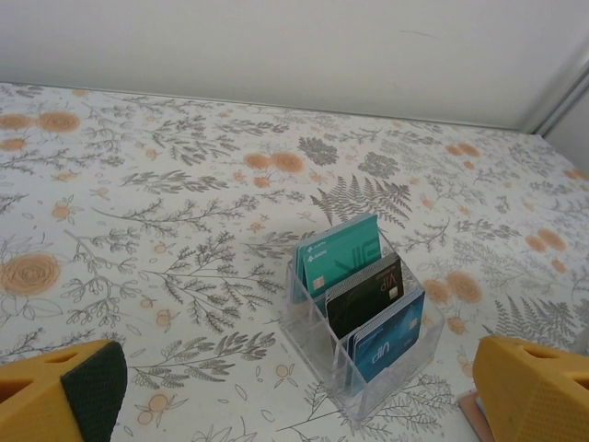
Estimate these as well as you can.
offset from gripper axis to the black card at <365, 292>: 5.5 cm to the right, 10.0 cm down
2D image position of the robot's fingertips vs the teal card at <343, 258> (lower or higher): Lower
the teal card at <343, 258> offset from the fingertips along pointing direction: 18.3 cm
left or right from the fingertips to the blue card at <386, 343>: Right
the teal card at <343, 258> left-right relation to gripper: Right
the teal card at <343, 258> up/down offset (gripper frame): 8.1 cm down
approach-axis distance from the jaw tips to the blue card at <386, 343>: 14.4 cm
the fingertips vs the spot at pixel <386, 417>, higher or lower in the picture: Higher
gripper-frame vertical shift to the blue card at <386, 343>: 13.5 cm down
